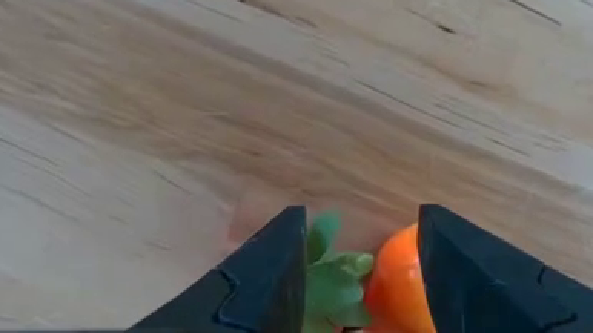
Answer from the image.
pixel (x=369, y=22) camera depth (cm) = 12.0
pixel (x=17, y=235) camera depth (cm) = 13.2
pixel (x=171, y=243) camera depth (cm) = 13.4
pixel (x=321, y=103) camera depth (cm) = 12.5
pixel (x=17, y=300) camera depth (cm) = 13.7
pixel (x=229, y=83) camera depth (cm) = 12.3
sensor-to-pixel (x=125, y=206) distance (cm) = 13.1
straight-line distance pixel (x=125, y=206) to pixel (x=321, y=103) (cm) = 5.7
